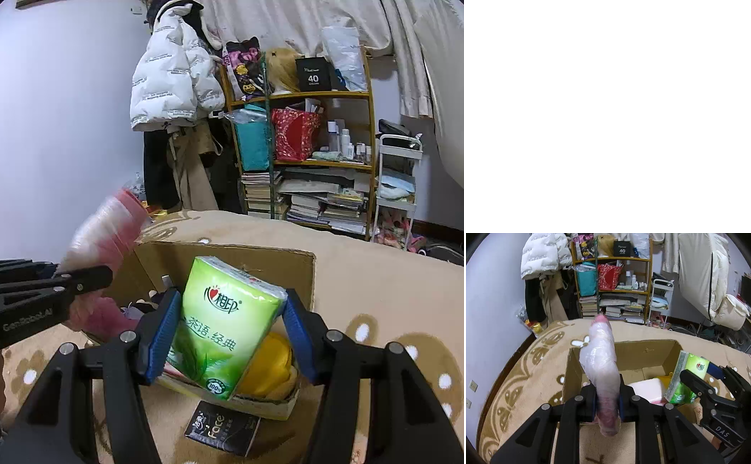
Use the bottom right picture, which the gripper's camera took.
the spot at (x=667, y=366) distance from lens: 10.7 in
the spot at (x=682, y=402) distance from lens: 4.6 in
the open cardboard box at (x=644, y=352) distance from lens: 9.7 in
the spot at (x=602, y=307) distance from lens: 41.9 in
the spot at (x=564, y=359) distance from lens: 13.0 in
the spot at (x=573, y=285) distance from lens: 38.4 in
